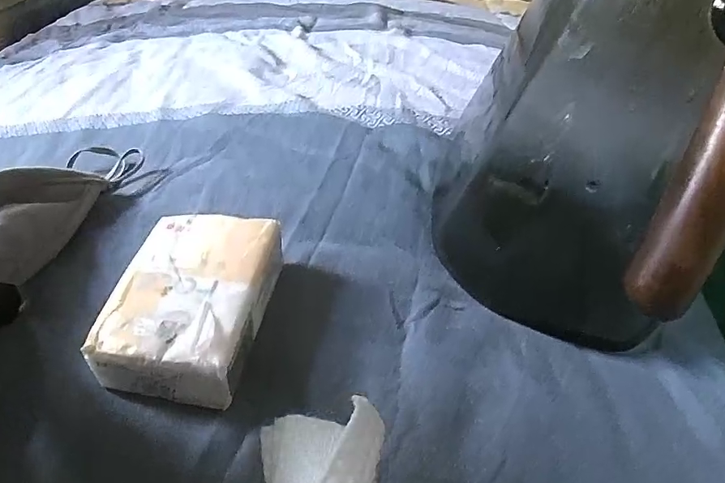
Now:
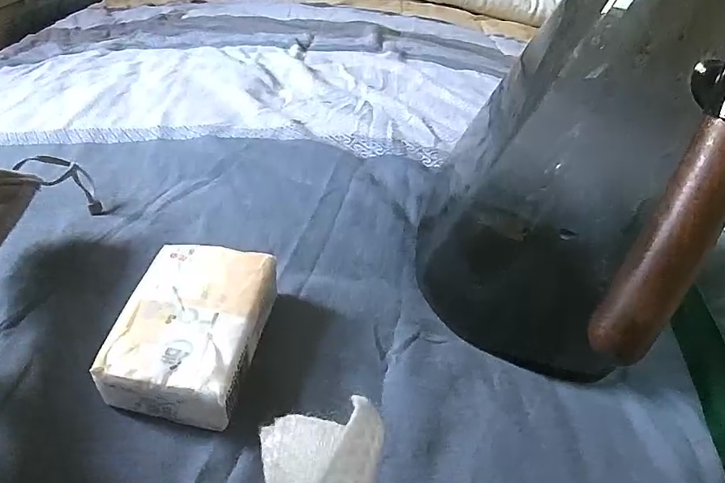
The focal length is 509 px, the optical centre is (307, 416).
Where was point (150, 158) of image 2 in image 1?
[150, 138]
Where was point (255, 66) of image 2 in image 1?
[257, 48]
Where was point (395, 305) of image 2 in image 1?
[411, 271]
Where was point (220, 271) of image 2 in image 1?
[219, 239]
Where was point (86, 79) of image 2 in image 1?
[86, 69]
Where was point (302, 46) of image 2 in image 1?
[305, 27]
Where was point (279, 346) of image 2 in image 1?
[287, 317]
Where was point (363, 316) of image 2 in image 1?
[377, 283]
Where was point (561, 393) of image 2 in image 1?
[592, 361]
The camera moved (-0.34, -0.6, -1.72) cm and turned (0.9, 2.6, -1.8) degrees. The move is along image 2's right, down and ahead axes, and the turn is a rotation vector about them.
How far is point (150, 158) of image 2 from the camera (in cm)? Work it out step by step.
Match in image 1: (150, 138)
Lens distortion: too large to triangulate
Depth ≈ 30.5 cm
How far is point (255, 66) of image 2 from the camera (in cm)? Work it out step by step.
Match in image 1: (257, 48)
Lens distortion: too large to triangulate
Depth ≈ 44.5 cm
